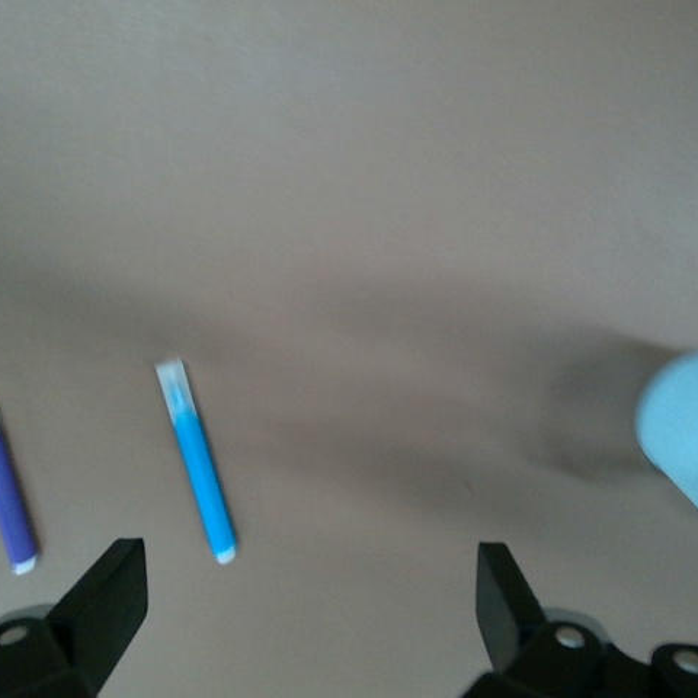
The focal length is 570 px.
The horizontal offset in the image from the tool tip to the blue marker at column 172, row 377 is 9cm to the left.
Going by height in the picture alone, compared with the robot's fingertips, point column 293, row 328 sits higher.
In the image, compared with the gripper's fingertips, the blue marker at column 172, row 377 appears higher.
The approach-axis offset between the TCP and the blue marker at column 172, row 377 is 17cm.
